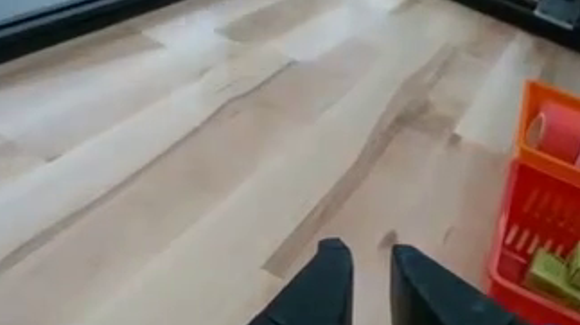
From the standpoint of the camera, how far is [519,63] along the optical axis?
0.61 meters

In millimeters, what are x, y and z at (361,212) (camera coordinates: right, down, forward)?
(45, 31, 358)

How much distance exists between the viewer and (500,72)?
0.58 meters

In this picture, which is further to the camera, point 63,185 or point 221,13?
point 221,13

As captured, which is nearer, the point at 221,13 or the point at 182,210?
the point at 182,210

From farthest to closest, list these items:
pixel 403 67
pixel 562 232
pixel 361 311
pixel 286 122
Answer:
pixel 403 67 > pixel 286 122 > pixel 562 232 > pixel 361 311

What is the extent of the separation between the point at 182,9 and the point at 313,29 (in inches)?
4.98

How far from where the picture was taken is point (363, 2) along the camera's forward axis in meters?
0.66

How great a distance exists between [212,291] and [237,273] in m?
0.02

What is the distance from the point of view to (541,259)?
344 mm

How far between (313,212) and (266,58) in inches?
7.72

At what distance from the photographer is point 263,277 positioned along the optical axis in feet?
1.00

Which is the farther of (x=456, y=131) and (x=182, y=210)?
(x=456, y=131)

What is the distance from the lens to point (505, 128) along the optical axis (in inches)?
19.08

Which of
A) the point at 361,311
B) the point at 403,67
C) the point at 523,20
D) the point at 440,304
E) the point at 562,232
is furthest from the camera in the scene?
the point at 523,20

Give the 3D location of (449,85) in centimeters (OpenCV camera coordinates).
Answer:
(14.8, -7.1, 53.0)

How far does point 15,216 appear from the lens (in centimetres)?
31.1

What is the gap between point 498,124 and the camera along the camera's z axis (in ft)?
1.60

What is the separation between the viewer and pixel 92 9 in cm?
49.6

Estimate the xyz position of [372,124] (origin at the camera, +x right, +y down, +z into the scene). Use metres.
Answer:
(0.064, -0.029, 0.444)

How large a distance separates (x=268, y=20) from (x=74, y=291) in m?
0.36

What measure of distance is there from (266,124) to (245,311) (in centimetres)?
16.4

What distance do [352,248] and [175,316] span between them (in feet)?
0.35
